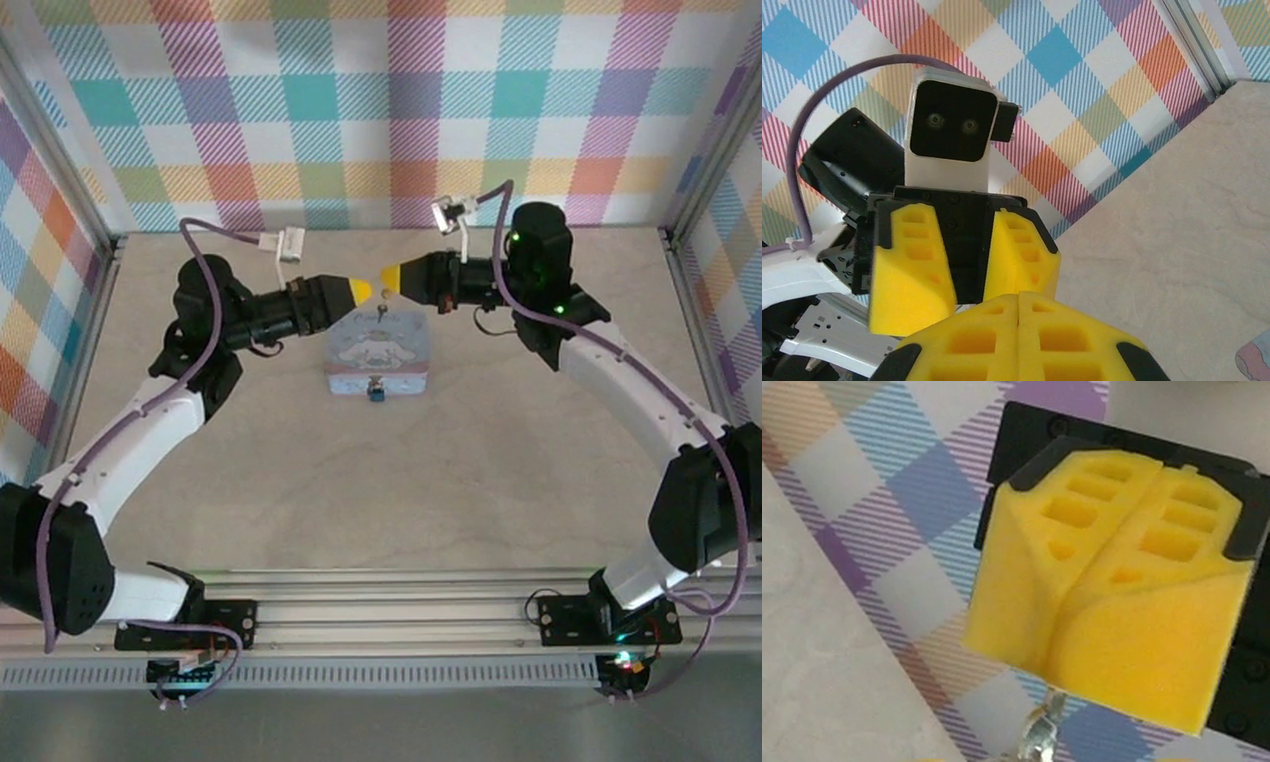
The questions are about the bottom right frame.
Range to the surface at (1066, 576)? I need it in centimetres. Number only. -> 10.6
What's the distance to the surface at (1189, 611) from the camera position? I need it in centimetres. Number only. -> 10.6
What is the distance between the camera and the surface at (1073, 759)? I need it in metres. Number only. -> 0.813
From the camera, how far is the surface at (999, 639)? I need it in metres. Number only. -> 0.114
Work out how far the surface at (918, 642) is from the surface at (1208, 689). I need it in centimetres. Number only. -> 73.1
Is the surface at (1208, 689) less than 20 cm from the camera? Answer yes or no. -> yes
